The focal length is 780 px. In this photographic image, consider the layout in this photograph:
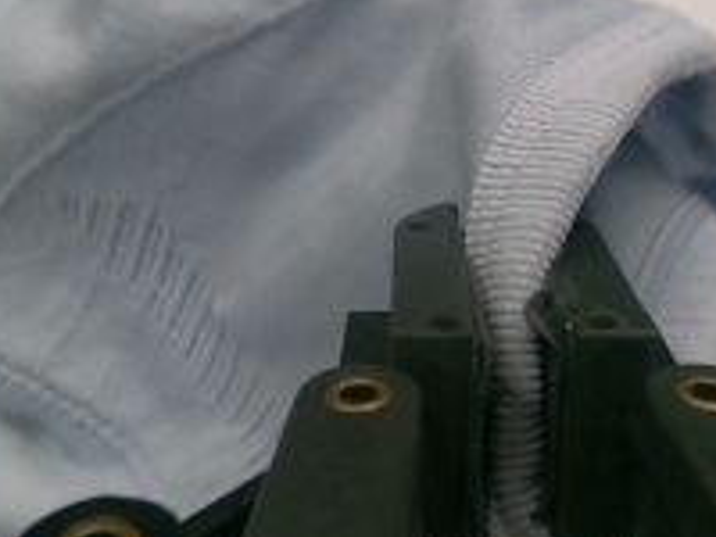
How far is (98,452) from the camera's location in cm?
17.3

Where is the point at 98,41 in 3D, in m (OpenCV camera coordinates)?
(-0.053, -0.047, 0.162)

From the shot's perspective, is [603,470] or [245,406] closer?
[603,470]

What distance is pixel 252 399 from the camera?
0.170 meters

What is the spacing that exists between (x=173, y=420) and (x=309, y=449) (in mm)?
115

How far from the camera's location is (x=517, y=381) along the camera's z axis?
8.8 cm

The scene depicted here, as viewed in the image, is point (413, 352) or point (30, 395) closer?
point (413, 352)

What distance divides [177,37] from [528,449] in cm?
10.8

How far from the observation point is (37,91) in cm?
16.7

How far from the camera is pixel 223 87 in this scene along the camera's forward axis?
162mm

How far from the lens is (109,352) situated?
0.180m

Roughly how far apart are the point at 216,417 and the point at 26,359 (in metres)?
0.046

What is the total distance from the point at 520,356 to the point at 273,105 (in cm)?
9.4

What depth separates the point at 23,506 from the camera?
6.59 inches

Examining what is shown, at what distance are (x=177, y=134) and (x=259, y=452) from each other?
69mm

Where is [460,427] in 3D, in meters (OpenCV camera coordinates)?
(0.010, 0.016, 0.078)

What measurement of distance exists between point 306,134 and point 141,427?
7.2 centimetres

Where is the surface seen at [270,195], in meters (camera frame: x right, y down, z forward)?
(-0.019, -0.016, 0.170)

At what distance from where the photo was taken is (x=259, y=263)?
0.170 metres

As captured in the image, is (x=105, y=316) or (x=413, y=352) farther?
(x=105, y=316)

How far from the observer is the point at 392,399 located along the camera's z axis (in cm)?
7.1
